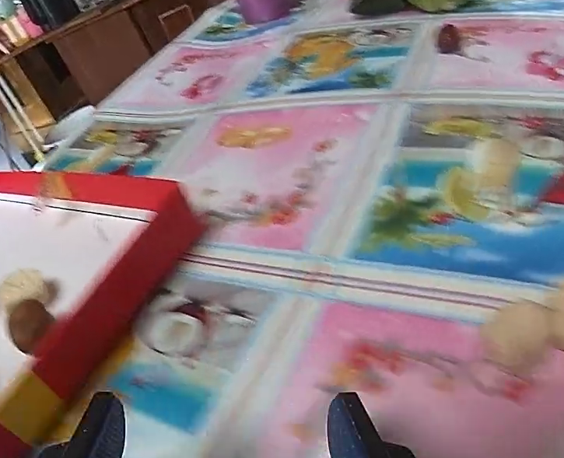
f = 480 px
1. For point 224,35 and point 15,13, whose distance to the camera is larger?
point 15,13
2. How far would I have to move to get from point 15,13 to point 2,140 in a straight line, in m?
0.79
3. What's the camera's distance to point 316,199, in m?
0.24
4. i need the depth for point 2,140
In m, please.
2.11
5. distance camera point 54,68
In m, please.
1.96
6. Is point 7,113 in front of point 225,174, as seen from the camera?
No
